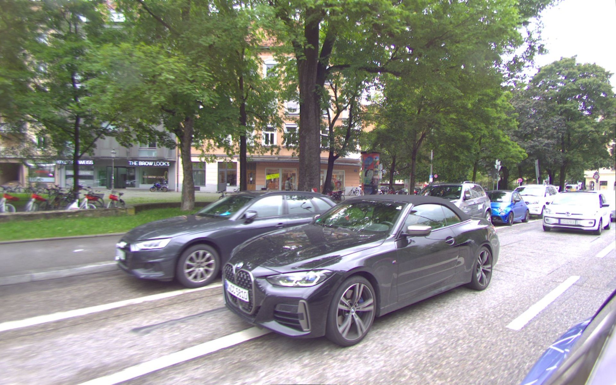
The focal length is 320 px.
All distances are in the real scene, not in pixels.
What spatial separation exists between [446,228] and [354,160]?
3389 cm

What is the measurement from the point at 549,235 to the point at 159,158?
33.9 metres

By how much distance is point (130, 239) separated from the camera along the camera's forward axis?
15.7 ft

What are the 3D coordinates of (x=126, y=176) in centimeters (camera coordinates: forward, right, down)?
(3573, -1988, -130)

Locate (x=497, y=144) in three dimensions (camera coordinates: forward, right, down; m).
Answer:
(26.34, 15.98, -3.55)

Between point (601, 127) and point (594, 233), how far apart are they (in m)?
32.5

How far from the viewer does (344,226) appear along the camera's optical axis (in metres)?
5.17

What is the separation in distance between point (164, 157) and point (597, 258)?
34.8 metres

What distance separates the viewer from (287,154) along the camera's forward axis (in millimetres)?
34951

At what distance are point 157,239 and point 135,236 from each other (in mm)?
523

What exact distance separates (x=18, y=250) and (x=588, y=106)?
51.9m

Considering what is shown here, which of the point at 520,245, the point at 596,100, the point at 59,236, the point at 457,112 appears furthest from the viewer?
the point at 596,100

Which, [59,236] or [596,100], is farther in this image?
[596,100]

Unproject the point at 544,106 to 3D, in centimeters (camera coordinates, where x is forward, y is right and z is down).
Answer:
(3461, 2620, -855)

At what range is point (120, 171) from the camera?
131 feet

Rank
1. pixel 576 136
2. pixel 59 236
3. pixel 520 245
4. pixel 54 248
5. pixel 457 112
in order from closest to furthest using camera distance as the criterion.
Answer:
pixel 54 248
pixel 59 236
pixel 520 245
pixel 457 112
pixel 576 136

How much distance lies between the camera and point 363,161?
25533 mm

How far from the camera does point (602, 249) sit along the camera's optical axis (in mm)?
7914

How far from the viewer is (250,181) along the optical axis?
40.3m

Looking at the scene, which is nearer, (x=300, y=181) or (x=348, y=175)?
(x=300, y=181)

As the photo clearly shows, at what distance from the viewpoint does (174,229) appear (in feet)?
15.6

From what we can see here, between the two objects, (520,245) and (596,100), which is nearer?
(520,245)

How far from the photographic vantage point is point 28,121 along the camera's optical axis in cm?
1691
